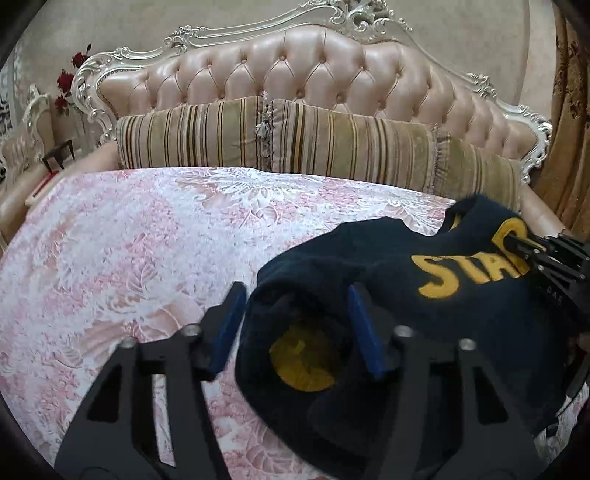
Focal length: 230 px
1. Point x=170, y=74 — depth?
about 58.2 cm
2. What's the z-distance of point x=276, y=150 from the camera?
about 58.9 cm
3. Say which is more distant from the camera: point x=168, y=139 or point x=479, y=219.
point x=168, y=139
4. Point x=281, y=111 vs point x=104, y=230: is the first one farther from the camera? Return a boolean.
true
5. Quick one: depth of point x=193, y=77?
about 59.0 cm
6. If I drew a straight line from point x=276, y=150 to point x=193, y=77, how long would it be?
about 43.7 cm
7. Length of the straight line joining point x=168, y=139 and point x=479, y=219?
about 73.2 cm
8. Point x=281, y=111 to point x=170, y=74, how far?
about 49.5 cm
